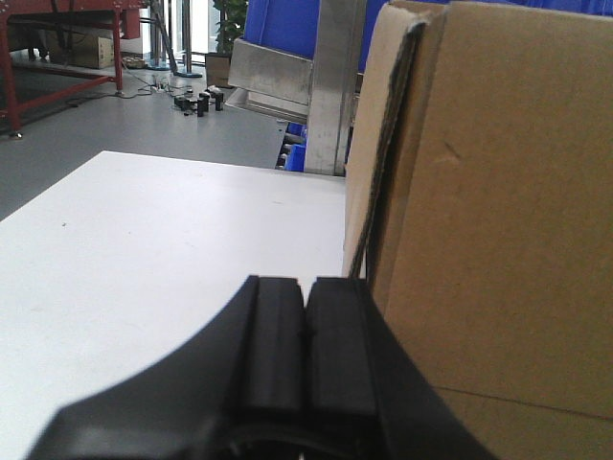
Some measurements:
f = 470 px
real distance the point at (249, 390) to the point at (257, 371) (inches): 0.2
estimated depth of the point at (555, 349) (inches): 7.3
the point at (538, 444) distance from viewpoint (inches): 8.6
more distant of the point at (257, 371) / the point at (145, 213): point at (145, 213)
